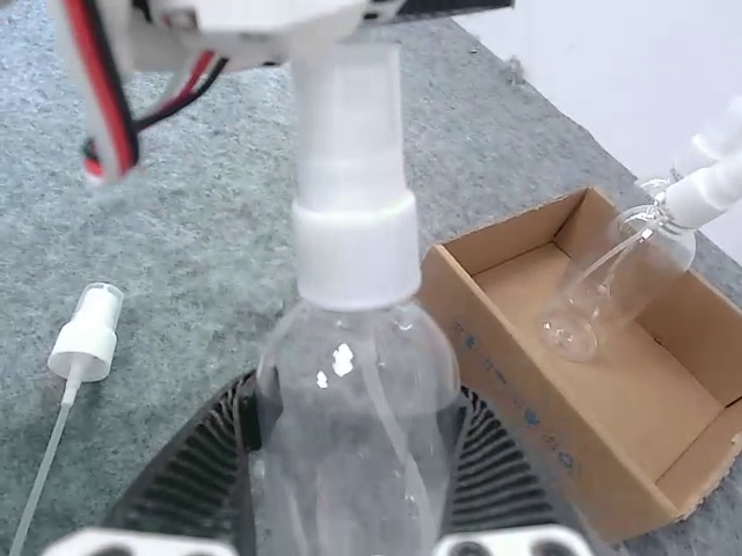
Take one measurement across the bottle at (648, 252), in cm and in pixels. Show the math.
Real size ~ 4.2 cm
Edges: (615, 218), (674, 279)
Apparent size = sqrt((674 - 615)**2 + (279 - 218)**2) = 85 px
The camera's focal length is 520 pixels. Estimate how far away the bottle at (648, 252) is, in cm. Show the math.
Depth = focal length * real size / apparent size = 520 * 4.2 / 85 = 25.7 cm
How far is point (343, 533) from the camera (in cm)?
10.9
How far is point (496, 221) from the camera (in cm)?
30.1
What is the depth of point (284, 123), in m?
0.38
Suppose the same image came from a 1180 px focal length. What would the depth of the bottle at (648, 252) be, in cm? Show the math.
Depth = focal length * real size / apparent size = 1180 * 4.2 / 85 = 58.3 cm
